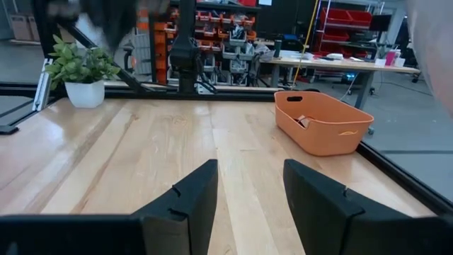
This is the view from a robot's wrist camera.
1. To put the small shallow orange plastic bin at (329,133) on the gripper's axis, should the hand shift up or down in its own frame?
down
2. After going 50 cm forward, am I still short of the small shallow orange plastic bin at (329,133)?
no
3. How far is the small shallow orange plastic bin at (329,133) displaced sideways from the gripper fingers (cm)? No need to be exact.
right: 18 cm
